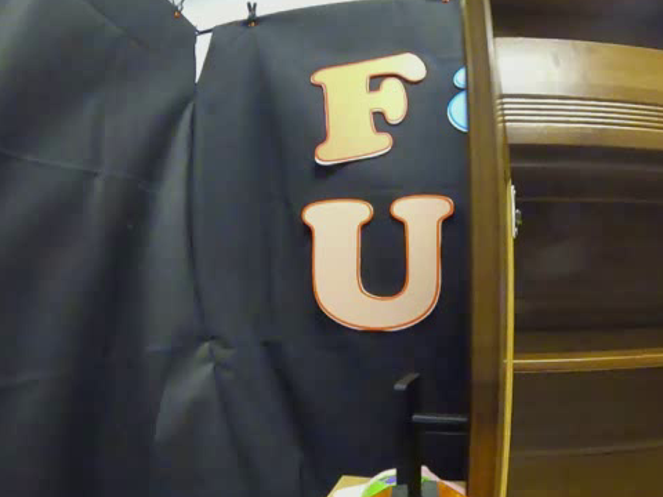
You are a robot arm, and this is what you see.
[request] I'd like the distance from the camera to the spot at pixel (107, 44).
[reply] ~77.0 centimeters.
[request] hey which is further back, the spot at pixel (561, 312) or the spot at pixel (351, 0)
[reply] The spot at pixel (351, 0).
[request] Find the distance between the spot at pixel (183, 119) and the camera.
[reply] ~101.8 centimeters.
